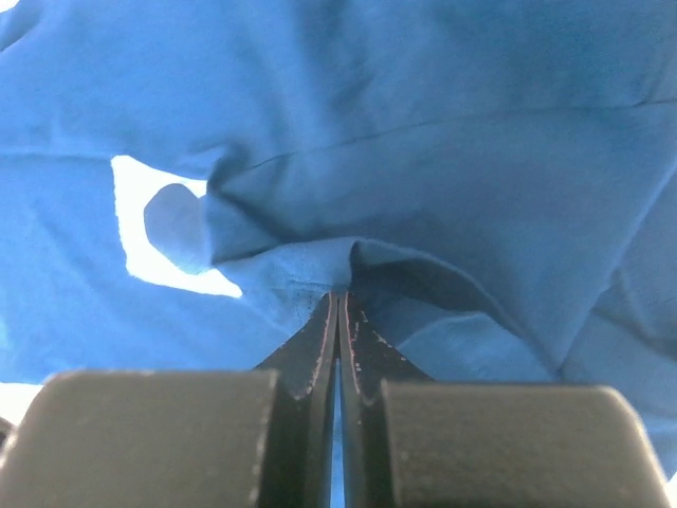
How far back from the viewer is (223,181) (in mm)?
216

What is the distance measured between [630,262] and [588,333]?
3.0cm

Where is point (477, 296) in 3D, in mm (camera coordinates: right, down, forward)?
(54, 15, 163)

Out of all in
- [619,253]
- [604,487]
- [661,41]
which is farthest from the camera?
[619,253]

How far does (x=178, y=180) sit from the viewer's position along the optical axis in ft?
0.791

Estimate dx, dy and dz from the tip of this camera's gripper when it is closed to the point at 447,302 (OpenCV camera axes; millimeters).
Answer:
(45, 0, 19)

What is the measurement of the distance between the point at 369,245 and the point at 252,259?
75 mm

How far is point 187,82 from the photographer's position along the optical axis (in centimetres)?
21.3

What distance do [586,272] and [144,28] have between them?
0.241 meters

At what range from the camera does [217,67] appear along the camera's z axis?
20.1 cm

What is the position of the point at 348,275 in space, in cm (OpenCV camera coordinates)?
(0.4, 0.7, 16.8)

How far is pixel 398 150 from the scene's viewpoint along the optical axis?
167 millimetres

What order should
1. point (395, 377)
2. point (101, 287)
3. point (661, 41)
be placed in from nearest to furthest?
point (395, 377), point (661, 41), point (101, 287)

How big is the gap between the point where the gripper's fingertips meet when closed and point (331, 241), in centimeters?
3.8

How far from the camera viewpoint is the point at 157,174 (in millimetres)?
249

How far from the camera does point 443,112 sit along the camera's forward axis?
6.09 inches

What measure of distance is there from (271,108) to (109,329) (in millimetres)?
226

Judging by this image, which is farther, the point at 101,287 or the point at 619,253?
the point at 101,287

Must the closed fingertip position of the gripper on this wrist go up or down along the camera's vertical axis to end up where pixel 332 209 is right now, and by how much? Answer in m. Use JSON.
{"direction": "up", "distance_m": 0.041}

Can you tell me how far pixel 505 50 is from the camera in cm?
13.7

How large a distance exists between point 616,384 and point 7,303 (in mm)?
475

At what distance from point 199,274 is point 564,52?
0.698ft

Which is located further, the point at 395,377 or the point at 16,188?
the point at 16,188

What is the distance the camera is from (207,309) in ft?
0.837

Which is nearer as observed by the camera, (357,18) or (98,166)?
(357,18)

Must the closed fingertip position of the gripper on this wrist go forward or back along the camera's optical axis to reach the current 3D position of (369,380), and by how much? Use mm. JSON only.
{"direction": "back", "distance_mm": 75}

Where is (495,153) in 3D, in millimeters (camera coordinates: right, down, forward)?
(57, -38, 150)
